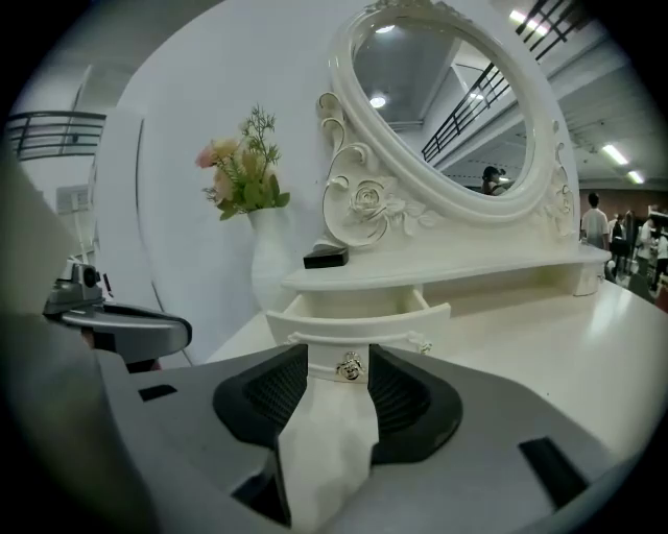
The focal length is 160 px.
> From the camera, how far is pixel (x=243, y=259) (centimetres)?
39.3
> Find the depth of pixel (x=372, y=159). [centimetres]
23.4
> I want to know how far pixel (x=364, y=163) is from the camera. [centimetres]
24.1
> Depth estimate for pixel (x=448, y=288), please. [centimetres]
25.1
